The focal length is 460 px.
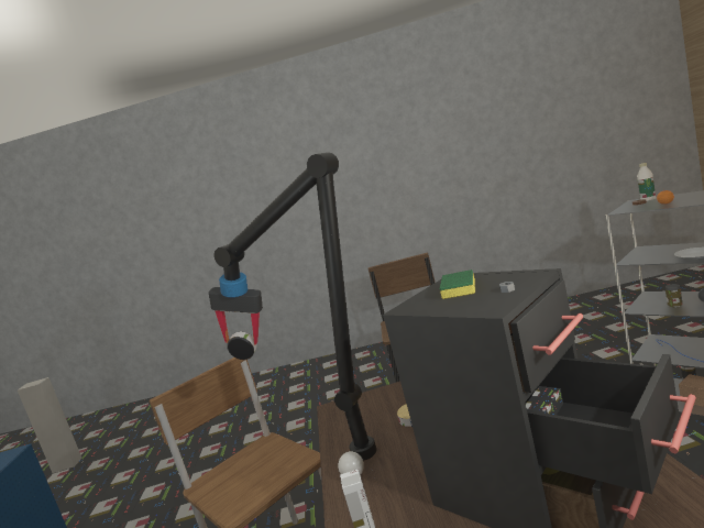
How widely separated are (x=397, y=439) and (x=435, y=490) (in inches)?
12.33

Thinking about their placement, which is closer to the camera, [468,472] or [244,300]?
[468,472]

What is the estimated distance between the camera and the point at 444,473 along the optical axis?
38.67 inches

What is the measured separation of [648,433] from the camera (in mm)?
717

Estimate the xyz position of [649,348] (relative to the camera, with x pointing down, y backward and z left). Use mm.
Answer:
(426, -2337, -1506)

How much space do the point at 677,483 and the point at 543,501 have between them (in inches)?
12.40

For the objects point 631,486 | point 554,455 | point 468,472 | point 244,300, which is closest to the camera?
point 631,486

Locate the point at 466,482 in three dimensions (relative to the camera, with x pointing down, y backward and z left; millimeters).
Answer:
(447, -945, -235)

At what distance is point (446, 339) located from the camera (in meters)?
0.865

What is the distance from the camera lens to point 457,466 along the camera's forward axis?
3.121 ft

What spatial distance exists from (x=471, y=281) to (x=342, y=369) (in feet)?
1.517

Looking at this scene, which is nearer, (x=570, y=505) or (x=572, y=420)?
(x=572, y=420)

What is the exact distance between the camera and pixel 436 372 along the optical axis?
0.909m

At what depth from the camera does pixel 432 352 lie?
89.8 centimetres

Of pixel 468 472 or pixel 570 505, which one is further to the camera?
pixel 468 472

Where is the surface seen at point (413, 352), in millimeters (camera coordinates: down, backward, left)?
(179, -935, -124)

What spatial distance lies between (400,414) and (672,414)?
2.399 feet

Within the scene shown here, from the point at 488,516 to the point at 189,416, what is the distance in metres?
1.303

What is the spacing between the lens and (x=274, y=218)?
1.174m

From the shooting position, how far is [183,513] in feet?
8.032

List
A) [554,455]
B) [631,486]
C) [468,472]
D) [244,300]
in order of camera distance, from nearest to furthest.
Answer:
1. [631,486]
2. [554,455]
3. [468,472]
4. [244,300]

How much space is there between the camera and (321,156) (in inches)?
42.24

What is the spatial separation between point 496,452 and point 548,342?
228 millimetres
